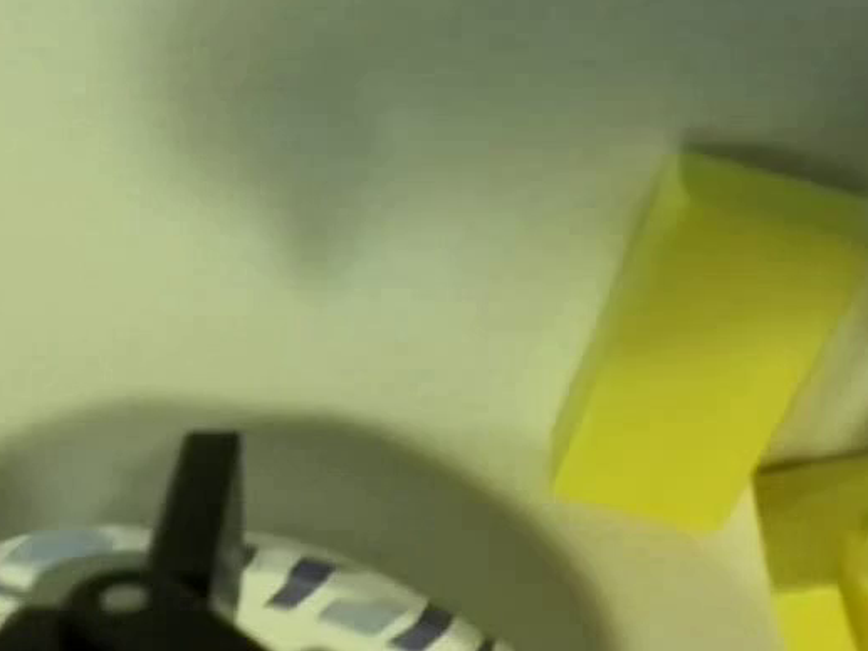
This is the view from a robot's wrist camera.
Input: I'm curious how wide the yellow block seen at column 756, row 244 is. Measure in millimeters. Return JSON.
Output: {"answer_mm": 31}
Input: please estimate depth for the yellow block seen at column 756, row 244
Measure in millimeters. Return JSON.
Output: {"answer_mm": 172}
